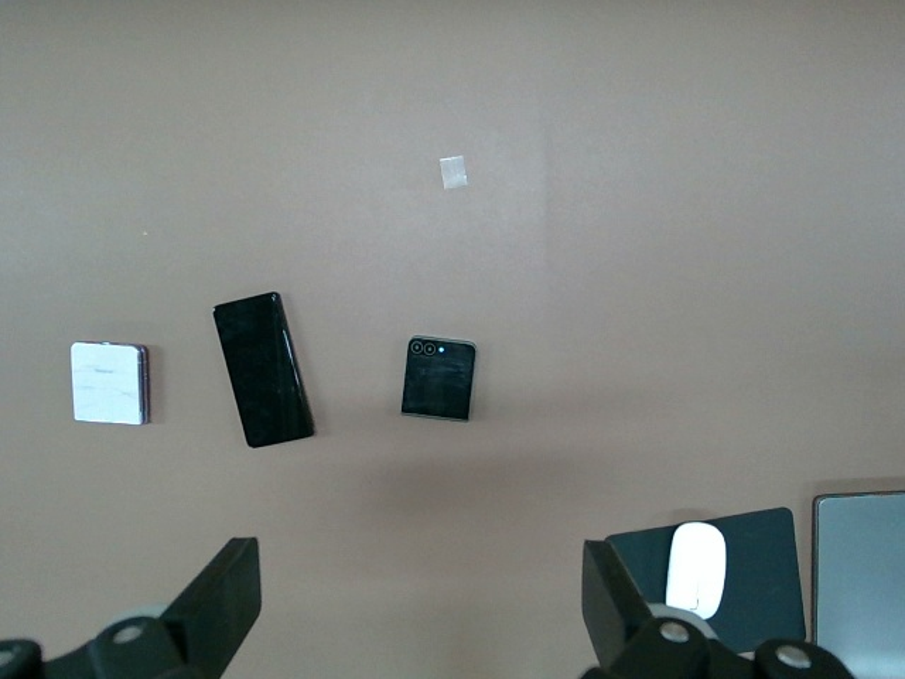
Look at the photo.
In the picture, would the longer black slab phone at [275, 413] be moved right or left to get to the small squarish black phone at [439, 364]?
Right

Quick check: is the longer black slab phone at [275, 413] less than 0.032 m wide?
Nope

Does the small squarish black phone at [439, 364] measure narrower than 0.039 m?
Nope

